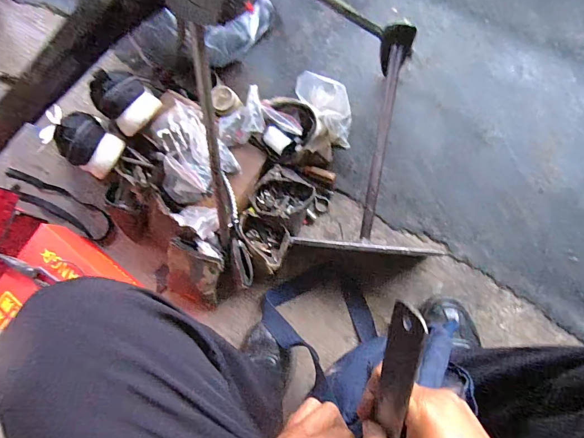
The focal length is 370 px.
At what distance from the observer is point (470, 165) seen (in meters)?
0.67

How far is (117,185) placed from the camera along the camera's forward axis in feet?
2.15

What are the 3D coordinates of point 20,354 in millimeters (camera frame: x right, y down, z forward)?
(-206, 103, 280)

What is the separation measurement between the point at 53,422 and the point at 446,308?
54.4cm

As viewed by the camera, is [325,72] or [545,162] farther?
[325,72]

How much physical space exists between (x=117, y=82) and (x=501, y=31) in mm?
675

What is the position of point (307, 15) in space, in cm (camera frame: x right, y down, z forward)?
(3.1, -40.0, 75.7)

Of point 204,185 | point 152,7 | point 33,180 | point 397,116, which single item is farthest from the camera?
point 33,180

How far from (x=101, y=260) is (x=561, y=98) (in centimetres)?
85.7

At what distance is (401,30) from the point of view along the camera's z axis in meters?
0.59

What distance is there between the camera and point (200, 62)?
41.9cm

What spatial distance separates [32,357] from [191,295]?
0.38m

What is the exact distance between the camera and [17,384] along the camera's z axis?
0.907 ft

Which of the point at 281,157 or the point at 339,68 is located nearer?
the point at 281,157

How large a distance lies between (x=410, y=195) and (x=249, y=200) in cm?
29.5

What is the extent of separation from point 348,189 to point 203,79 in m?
0.36

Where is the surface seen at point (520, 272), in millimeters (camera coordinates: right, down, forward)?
(398, 93, 634)

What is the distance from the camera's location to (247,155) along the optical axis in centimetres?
66.0

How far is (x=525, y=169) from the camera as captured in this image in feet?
2.13

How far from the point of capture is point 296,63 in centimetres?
74.2

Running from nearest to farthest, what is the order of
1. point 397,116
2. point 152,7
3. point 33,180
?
point 152,7, point 397,116, point 33,180

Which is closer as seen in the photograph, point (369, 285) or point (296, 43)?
point (369, 285)

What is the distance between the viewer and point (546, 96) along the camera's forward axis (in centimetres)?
65.7
